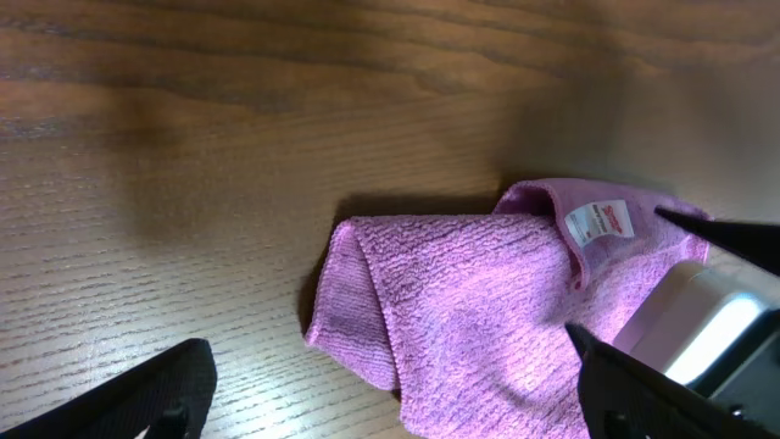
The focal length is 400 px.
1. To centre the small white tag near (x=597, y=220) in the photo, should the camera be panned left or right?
right
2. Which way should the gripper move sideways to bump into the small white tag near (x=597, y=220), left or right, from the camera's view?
right
